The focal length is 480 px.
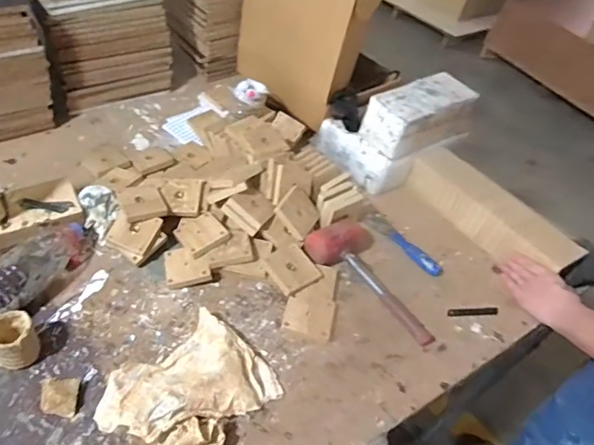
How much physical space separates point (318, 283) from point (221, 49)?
76.3cm

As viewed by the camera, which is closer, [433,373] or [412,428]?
[433,373]

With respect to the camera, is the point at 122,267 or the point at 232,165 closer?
the point at 122,267

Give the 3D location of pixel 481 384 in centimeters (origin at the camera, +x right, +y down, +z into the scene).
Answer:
(46.5, 41.6, 130.5)

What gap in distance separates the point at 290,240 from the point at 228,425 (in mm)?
375

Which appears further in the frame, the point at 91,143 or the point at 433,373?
the point at 91,143

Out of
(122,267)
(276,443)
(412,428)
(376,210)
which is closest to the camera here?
(276,443)

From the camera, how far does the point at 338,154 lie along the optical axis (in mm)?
1132

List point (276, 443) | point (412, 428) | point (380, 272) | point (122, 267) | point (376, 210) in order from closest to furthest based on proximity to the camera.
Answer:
1. point (276, 443)
2. point (122, 267)
3. point (380, 272)
4. point (376, 210)
5. point (412, 428)

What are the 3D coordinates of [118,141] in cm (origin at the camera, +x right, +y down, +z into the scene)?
(-43.5, -19.8, 111.8)

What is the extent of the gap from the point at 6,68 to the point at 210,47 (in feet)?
1.814

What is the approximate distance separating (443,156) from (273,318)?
0.559 meters

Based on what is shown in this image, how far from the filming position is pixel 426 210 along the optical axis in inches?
43.21

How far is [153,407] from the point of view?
619mm

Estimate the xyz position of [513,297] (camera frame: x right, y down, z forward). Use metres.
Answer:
(0.391, 0.139, 0.946)

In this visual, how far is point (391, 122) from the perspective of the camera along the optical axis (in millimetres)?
1023

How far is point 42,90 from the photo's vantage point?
38.87 inches

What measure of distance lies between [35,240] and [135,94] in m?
0.545

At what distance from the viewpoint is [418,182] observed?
112.1 centimetres

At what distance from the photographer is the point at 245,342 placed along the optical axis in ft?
2.522

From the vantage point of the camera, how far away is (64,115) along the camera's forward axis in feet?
3.556

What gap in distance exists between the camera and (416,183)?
1122 millimetres

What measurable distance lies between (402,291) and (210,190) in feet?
1.389
